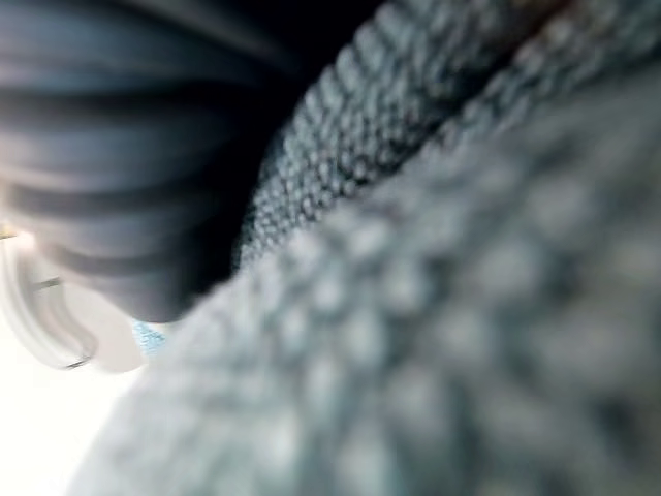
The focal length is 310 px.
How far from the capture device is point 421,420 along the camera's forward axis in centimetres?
7.2

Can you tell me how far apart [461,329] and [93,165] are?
77 mm

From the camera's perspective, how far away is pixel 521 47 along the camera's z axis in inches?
2.53

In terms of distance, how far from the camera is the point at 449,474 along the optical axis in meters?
0.062

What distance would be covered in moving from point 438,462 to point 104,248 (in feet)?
0.293

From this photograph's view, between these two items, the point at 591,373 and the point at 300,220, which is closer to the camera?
the point at 591,373

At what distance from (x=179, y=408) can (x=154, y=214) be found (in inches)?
1.89

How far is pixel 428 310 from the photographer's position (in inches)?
2.39

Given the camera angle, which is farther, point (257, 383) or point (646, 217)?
point (257, 383)

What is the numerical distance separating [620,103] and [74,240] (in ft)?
0.376

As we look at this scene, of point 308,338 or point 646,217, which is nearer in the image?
point 646,217

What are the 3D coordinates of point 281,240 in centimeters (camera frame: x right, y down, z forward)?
(-0.9, -0.5, 6.9)

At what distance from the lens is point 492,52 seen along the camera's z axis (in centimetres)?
6.6

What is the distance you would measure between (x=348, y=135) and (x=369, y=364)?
0.145 feet

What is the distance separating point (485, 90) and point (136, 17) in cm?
6.9

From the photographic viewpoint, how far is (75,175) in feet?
0.206

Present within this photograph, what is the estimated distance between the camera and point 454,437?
2.68 inches

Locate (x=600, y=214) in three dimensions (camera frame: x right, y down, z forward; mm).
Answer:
(46, -8, 51)

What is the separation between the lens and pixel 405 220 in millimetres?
72

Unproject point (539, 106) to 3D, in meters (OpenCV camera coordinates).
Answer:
(0.045, -0.032, 0.064)

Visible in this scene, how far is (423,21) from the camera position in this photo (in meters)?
0.069
